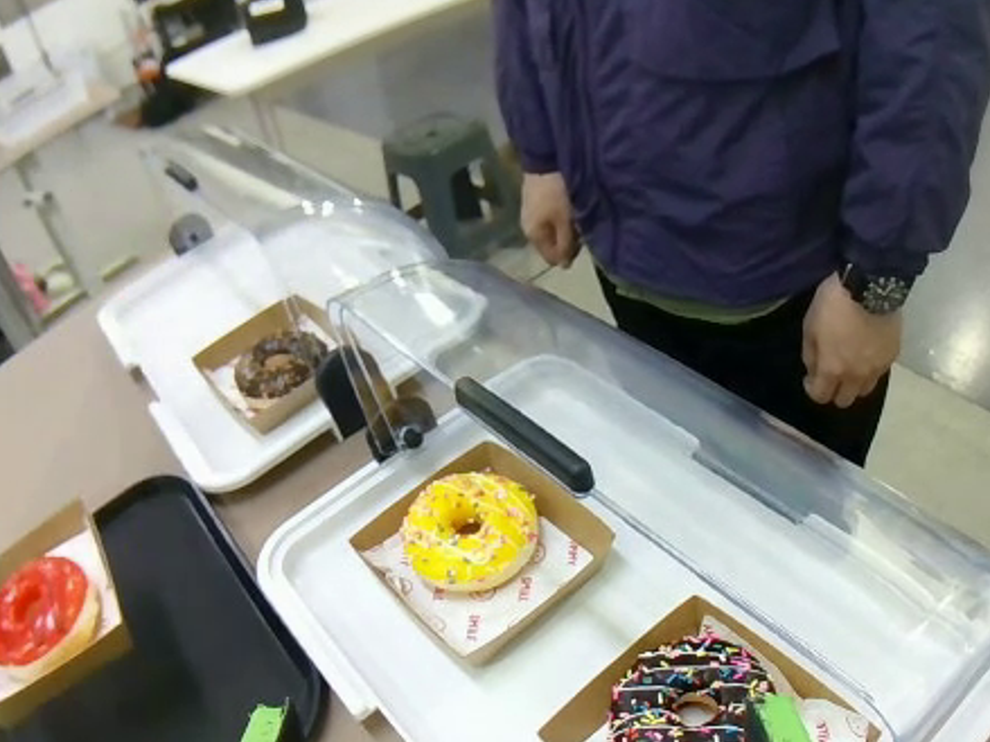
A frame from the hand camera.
<question>Could a parallel gripper set to 5 centimeters close around the yellow donut @ (472, 524)?
Options: No | Yes</question>
<answer>No</answer>
<question>Tell me the distance between the camera and the yellow donut @ (472, 524).
Options: 37.1 centimeters | 56.4 centimeters | 24.4 centimeters</question>
<answer>56.4 centimeters</answer>
<question>distance from the yellow donut @ (472, 524) to the red-glazed donut @ (46, 603)?
Options: 15.1 centimeters | 30.4 centimeters | 7.5 centimeters | 61.4 centimeters</question>
<answer>30.4 centimeters</answer>
